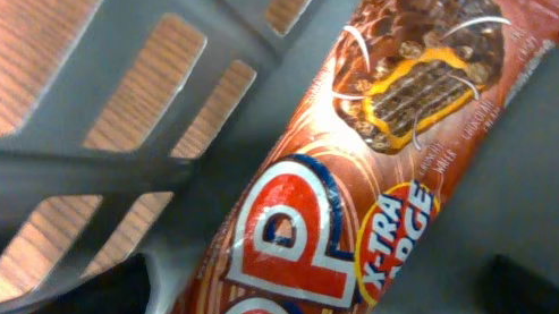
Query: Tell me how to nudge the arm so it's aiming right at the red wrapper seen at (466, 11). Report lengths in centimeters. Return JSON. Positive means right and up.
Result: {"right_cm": 3.6, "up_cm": 6.2}
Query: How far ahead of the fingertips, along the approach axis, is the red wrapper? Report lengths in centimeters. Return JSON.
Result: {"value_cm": 2.0}
